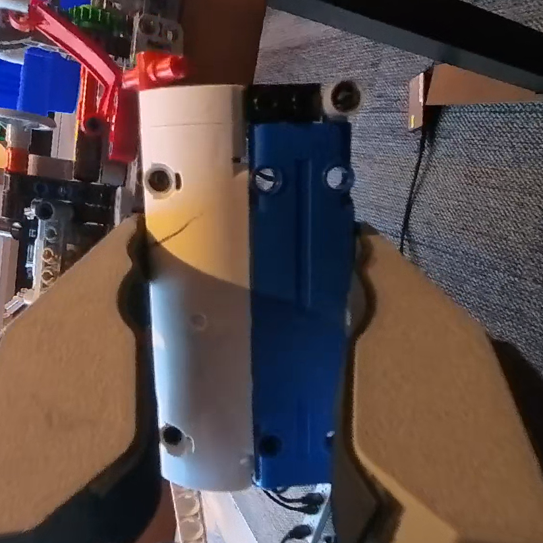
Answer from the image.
(1) Determine whether point (491, 351) is positioned farther from the camera than point (140, 6).
Solution: no
(2) Assess if point (429, 249) is at a larger distance from the camera than point (252, 435).
Solution: yes
(3) For the log: distance between point (74, 532) and point (140, 6)? Answer in a sentence.
Solution: A string stretched from point (74, 532) to point (140, 6) would measure 17.9 cm.
(4) What's the distance to point (193, 528) from the camera position? Answer in a sentence.
Solution: The distance from the camera to point (193, 528) is 39.4 cm.
(5) Out of point (308, 530) and point (74, 532), which one is the farther away? Answer in a sentence.
Solution: As for point (308, 530) and point (74, 532), the farther away is point (308, 530).
(6) If you stretched a string from point (491, 351) straight to point (193, 528), how long would it be? Answer in a sentence.
Solution: The segment joining point (491, 351) and point (193, 528) has a length of 36.5 cm.
(7) What's the as-the-crow-flies distance from point (252, 435) to point (429, 249)? Answer in a sentence.
Solution: The actual distance between point (252, 435) and point (429, 249) is close to 95.3 cm.
